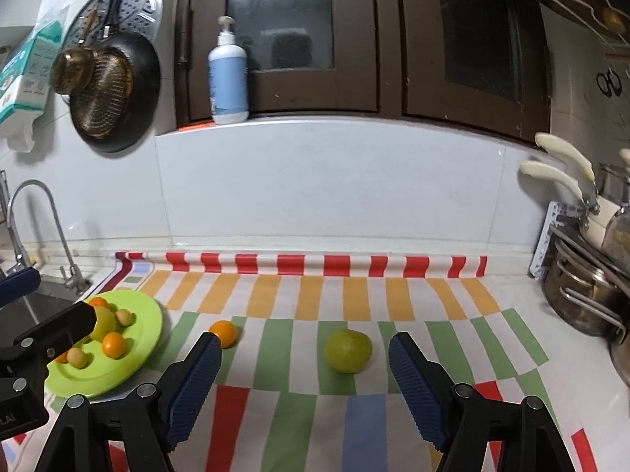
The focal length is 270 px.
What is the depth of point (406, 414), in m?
0.224
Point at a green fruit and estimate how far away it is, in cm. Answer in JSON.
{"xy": [348, 350], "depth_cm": 26.1}
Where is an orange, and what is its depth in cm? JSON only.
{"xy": [224, 330], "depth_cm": 30.4}
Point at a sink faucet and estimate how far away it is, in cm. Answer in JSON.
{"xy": [75, 282], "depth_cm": 40.7}
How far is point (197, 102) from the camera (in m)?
0.405
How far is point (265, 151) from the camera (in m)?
0.384
